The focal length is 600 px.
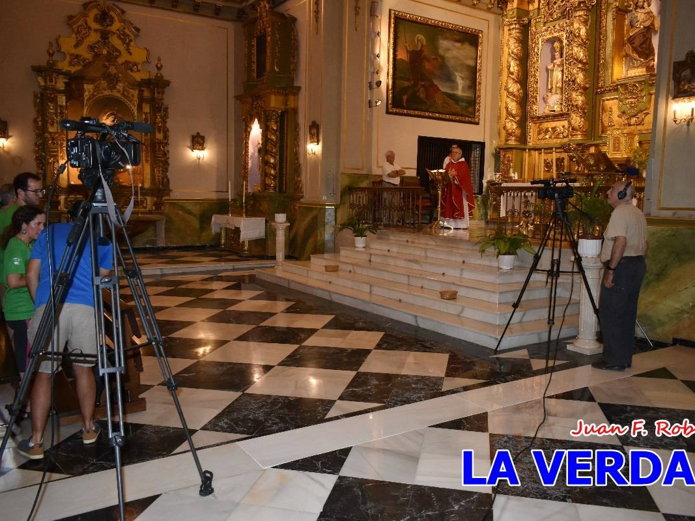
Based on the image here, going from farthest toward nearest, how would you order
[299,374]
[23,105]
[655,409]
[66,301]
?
[23,105] → [299,374] → [655,409] → [66,301]

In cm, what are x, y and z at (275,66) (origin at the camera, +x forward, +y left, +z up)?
(1195, 143, 389)

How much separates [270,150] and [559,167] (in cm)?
637

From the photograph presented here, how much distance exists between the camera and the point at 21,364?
371cm

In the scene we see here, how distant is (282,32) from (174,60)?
293 cm

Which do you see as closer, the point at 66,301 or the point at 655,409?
the point at 66,301

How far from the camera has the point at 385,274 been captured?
8261 mm

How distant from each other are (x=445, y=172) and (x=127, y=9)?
778 centimetres

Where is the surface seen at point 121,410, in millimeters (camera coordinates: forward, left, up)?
(2409, 909, -604)

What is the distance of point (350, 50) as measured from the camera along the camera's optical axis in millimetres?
11125

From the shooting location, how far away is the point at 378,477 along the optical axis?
3085mm

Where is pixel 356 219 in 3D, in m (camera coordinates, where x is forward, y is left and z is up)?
(10.35, -0.16, 0.72)

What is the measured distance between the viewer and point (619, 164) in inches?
471

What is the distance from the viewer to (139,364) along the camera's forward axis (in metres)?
4.15

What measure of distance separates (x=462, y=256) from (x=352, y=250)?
2.21 m

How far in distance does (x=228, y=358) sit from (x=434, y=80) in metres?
9.34

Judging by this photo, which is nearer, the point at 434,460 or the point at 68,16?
the point at 434,460

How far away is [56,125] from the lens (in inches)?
474

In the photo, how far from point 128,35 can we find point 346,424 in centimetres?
1170

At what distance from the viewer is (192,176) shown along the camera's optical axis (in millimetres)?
13815

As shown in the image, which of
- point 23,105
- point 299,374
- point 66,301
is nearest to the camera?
point 66,301

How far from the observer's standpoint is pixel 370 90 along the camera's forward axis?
1161 centimetres

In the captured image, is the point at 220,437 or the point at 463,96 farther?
the point at 463,96
